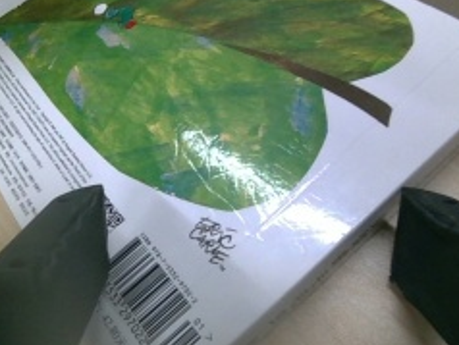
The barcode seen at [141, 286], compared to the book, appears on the left side in the image.
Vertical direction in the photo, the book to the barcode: down.
